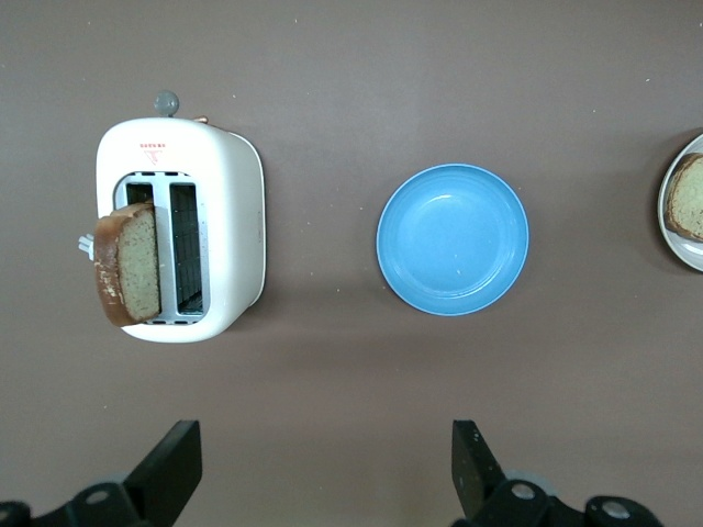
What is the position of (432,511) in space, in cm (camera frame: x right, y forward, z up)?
(11.8, 64.6, -37.2)

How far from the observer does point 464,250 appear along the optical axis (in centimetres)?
57.0

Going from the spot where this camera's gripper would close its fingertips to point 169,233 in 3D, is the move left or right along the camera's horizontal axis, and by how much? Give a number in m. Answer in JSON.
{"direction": "left", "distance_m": 0.171}

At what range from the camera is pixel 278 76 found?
53.6 cm

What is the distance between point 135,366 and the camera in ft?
1.979

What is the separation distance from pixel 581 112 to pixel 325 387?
50.5cm

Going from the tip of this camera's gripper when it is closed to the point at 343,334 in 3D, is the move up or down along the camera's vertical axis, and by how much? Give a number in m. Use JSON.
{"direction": "down", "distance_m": 0.030}

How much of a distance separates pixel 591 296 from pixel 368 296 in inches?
12.24

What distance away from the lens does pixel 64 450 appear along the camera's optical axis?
626mm

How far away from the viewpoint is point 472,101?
543mm

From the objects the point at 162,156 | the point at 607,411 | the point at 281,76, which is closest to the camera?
the point at 162,156

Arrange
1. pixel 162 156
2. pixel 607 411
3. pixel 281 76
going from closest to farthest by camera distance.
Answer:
pixel 162 156 → pixel 281 76 → pixel 607 411

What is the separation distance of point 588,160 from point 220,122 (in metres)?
0.483

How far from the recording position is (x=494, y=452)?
2.065ft

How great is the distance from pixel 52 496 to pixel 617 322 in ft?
2.863

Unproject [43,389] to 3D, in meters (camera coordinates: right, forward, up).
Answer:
(-0.450, 0.609, -0.175)

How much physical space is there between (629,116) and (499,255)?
24.4 centimetres

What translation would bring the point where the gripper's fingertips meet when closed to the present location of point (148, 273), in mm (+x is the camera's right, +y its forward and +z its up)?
(-185, 237, 57)

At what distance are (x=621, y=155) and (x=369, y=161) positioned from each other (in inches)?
13.05

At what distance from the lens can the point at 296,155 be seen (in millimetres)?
554

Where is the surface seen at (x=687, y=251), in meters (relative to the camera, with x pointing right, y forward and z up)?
(0.443, 0.562, 0.022)

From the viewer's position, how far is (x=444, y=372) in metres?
0.607

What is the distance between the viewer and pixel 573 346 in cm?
60.1

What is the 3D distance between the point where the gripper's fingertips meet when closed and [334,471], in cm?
52.9

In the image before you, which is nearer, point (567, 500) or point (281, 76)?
point (281, 76)

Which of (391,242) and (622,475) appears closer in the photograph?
(391,242)

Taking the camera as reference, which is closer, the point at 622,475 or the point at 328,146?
the point at 328,146
